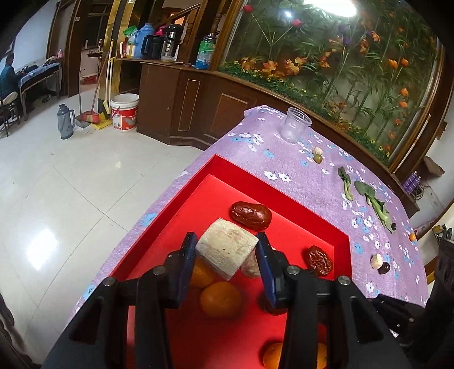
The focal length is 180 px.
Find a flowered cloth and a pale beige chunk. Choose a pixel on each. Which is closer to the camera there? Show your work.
Flowered cloth: at (254, 145), depth ~ 35.4 cm
Pale beige chunk: at (224, 245), depth ~ 9.8 cm
Comparison: 9.8 < 35.4
Closer to the camera: pale beige chunk
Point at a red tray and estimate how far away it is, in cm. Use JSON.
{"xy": [223, 187], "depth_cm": 22.9}
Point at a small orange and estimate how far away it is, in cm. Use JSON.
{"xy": [220, 300], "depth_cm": 11.3}
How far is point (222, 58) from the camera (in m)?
1.096
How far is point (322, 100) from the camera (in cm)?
107.5
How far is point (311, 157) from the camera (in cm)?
43.6
